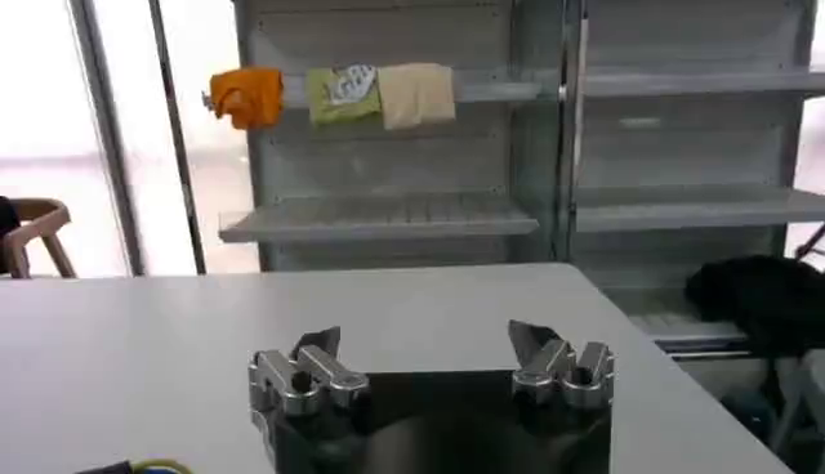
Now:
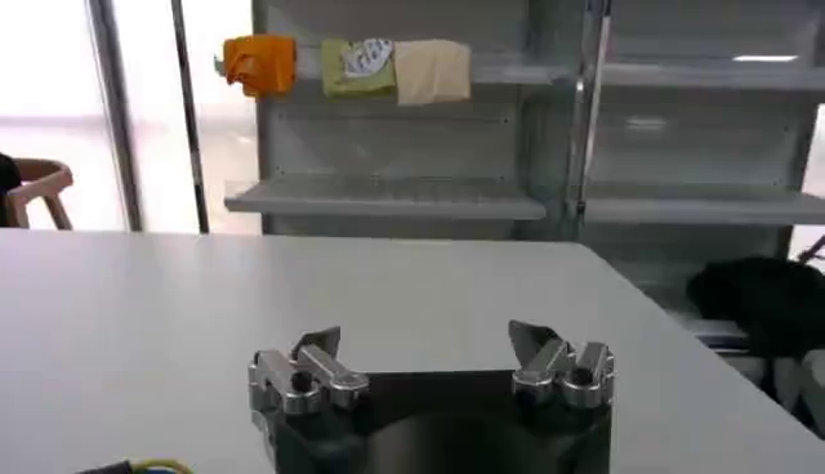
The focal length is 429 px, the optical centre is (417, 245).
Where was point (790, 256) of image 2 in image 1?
[786, 254]
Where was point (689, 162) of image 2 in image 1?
[679, 165]
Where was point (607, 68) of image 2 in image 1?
[589, 81]
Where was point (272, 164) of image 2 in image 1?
[266, 191]
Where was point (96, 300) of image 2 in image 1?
[88, 353]
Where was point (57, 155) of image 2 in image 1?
[54, 193]
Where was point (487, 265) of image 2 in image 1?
[476, 291]
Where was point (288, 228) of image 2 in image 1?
[285, 255]
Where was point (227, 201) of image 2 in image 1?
[222, 232]
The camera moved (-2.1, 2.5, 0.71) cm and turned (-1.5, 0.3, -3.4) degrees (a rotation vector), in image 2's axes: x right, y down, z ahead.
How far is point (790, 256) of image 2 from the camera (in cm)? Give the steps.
Match in image 1: (786, 254)
Lens distortion: small
Corrected for the turn = (786, 254) rotated by (1.5, -0.3, 3.4) degrees = (781, 264)
Shift in x = 781 − 790 = -9 px, too small to triangulate
Estimated depth ≈ 162.2 cm
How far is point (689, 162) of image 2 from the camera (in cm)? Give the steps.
Match in image 1: (679, 165)
Lens distortion: small
Corrected for the turn = (679, 165) rotated by (1.5, -0.3, 3.4) degrees = (682, 169)
Shift in x = 682 − 689 = -7 px, too small to triangulate
Estimated depth ≈ 153.7 cm
